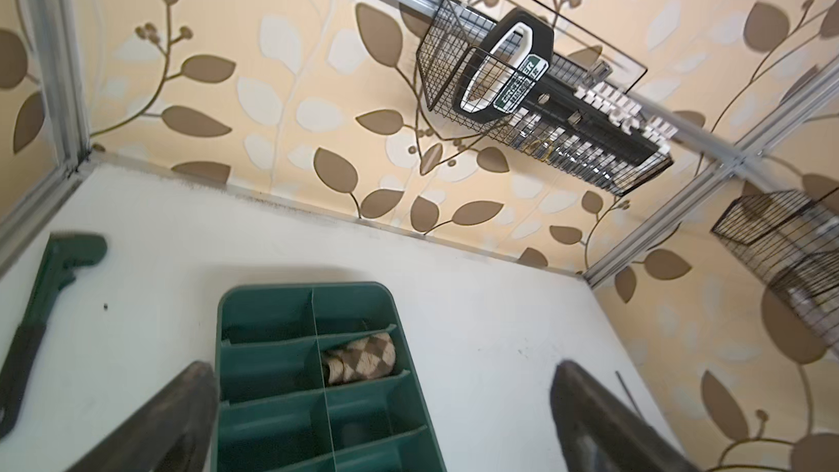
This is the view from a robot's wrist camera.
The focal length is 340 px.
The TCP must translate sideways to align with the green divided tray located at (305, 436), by 9.5 cm left.
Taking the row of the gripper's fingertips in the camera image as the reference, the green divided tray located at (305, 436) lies below it.
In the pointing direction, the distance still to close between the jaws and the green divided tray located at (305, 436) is 18.8 cm.
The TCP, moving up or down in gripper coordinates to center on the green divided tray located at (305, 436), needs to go 35.8 cm down.
